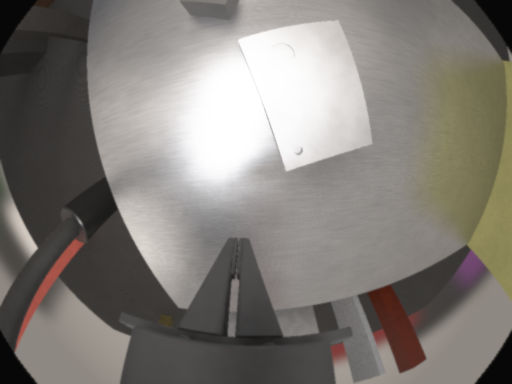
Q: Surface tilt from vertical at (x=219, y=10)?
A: 0°
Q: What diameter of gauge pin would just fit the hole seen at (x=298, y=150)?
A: 1.0 centimetres
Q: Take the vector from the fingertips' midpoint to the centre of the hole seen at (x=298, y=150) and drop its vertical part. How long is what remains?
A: 7.2 centimetres
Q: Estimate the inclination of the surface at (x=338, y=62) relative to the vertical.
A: 90°
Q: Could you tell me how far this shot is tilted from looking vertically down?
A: 27°
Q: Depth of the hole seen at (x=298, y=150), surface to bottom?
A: 0.9 centimetres
